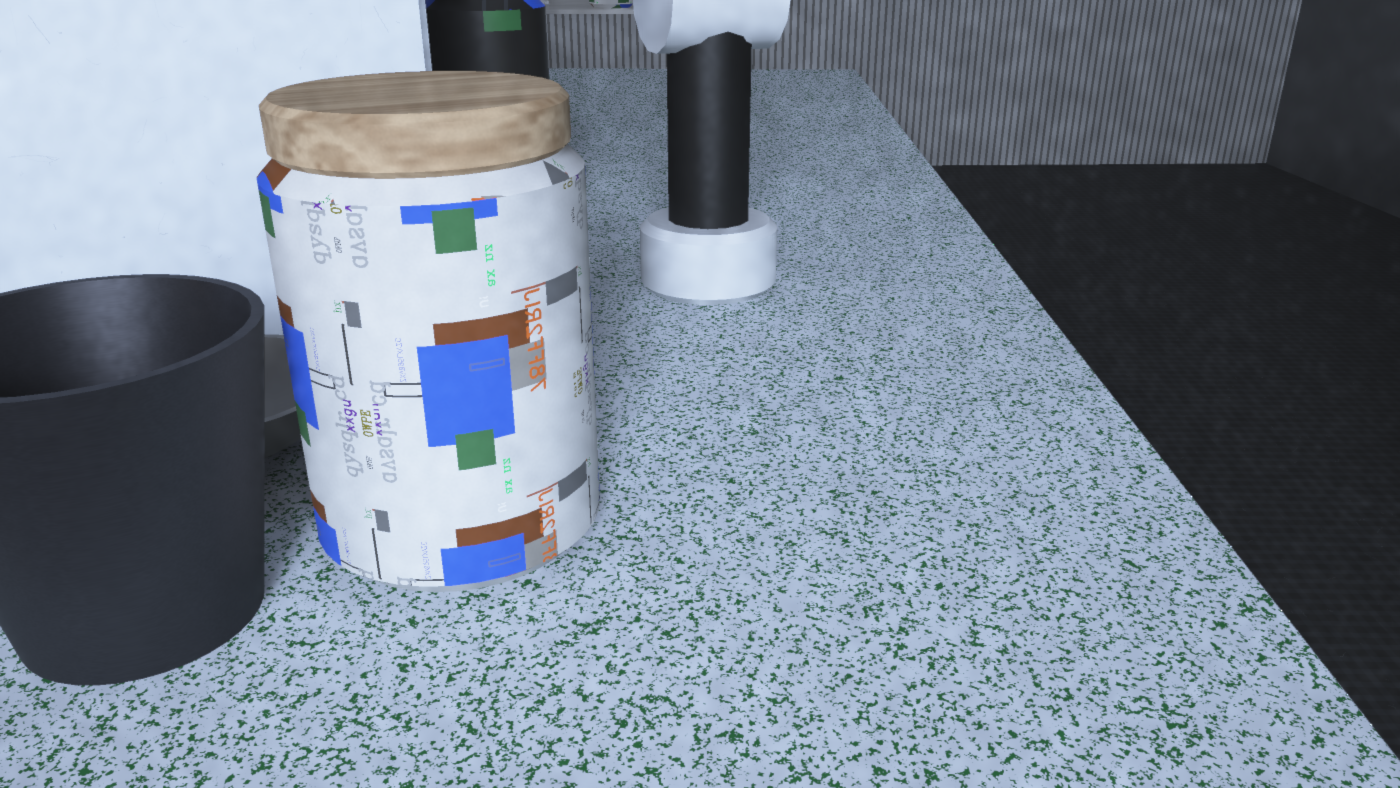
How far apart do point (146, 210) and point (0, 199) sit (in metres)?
0.05

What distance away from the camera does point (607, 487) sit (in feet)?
1.15

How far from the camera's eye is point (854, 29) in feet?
11.63

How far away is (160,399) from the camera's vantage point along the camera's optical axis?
232 millimetres

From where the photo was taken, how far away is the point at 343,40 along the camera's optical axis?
414 mm

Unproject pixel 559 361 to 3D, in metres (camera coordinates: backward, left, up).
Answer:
(-0.282, 0.038, 0.009)

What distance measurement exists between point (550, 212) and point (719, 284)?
0.25m

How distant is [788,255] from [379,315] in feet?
1.19

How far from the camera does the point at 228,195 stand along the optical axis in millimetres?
422

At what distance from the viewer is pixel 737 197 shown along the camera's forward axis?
0.51 meters

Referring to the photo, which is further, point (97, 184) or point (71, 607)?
point (97, 184)

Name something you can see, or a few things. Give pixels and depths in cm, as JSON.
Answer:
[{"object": "cup", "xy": [130, 473], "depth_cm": 23.4}]

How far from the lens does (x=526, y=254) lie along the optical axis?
0.26 m

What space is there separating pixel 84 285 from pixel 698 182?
0.28 m

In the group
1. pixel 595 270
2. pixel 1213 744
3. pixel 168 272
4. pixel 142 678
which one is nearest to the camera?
pixel 1213 744

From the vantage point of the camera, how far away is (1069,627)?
0.28 metres

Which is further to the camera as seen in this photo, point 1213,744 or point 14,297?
point 14,297

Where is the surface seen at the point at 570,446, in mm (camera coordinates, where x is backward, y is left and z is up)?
(-296, 36, -15)
